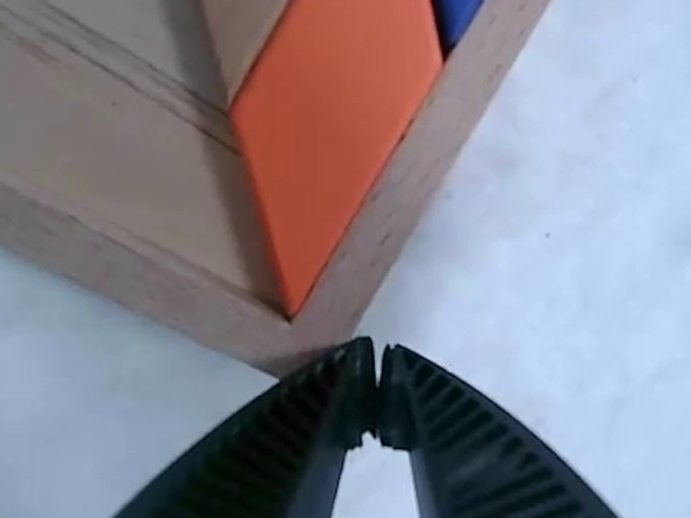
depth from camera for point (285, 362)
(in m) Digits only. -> 0.115
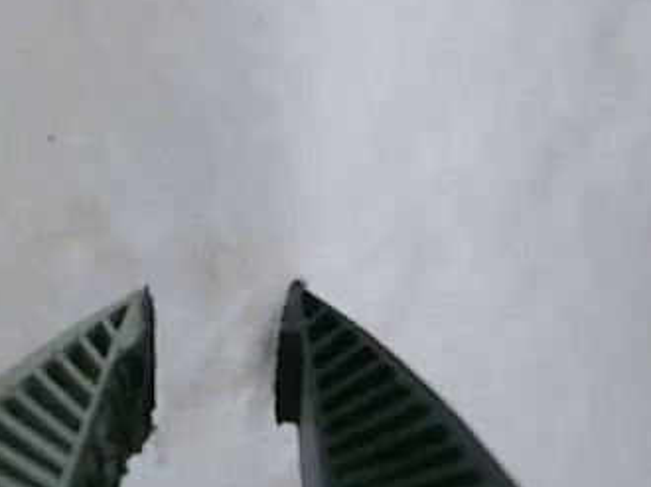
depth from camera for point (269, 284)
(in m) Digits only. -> 0.130
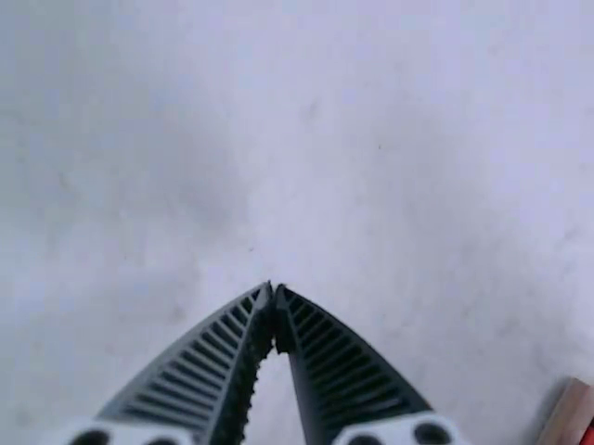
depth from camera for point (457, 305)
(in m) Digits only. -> 0.158
